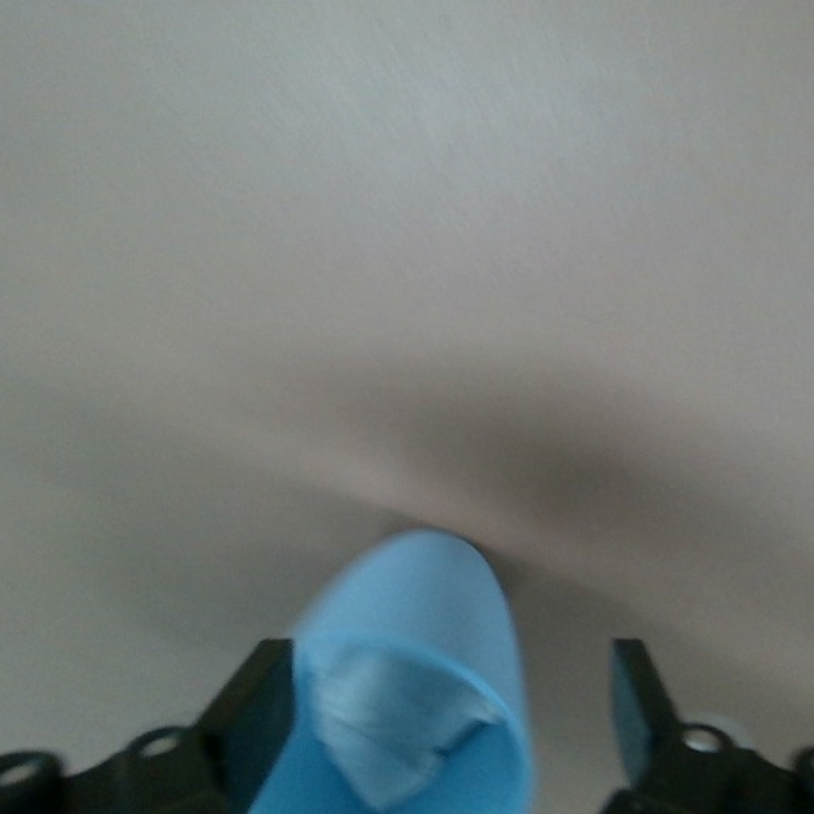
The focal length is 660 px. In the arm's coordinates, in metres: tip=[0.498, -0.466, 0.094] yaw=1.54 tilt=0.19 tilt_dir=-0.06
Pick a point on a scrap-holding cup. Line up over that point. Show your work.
Scrap-holding cup: at (428, 602)
Where the gripper would land: (452, 658)
Error right in the image ≈ -0.009 m
Error up in the image ≈ -0.001 m
Image right, in the arm's axes = (cos(yaw), sin(yaw)) = (cos(1.54), sin(1.54)) = (0.031, 1.000)
Image up, in the arm's axes = (-sin(yaw), cos(yaw)) = (-1.000, 0.031)
Move = error right · image right + error up · image up = -0.009 · (0.031, 1.000) + (-0.001) · (-1.000, 0.031) = (0.001, -0.009) m
Goal = tip + move = (0.498, -0.466) + (0.001, -0.009) = (0.499, -0.475) m
Length of the move = √(0.001² + (-0.009)²) = 0.009 m
Lined up before the move (within 0.02 m)? 0.009 < 0.02, so yes
